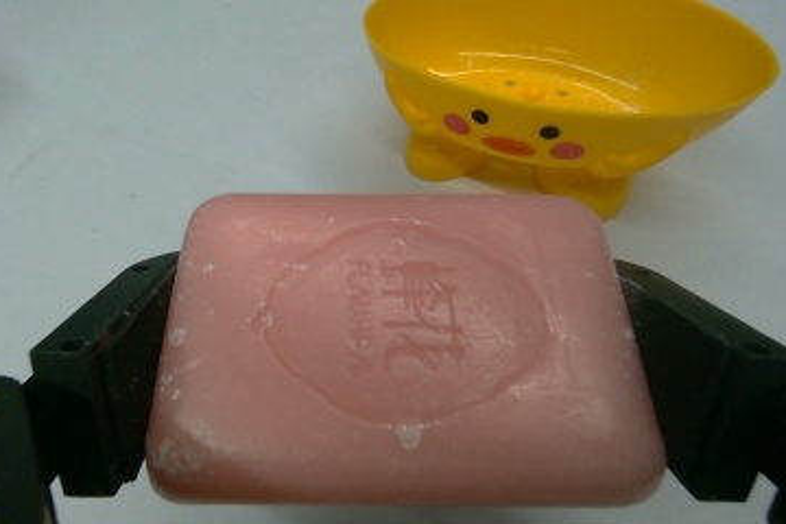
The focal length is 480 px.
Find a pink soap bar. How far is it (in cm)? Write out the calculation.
Pixel: (400, 365)
Opposite edges: (164, 349), (634, 349)
Apparent size = 634 - 164 = 470 px
True size ~ 7.1 cm
Distance from the camera = focal length * true size / apparent size = 480 * 7.1 / 470 = 7.3 cm
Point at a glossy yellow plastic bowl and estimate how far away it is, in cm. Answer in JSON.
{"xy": [568, 88], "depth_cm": 18.1}
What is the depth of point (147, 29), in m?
0.290
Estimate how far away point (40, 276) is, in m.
0.198
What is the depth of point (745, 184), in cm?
18.0
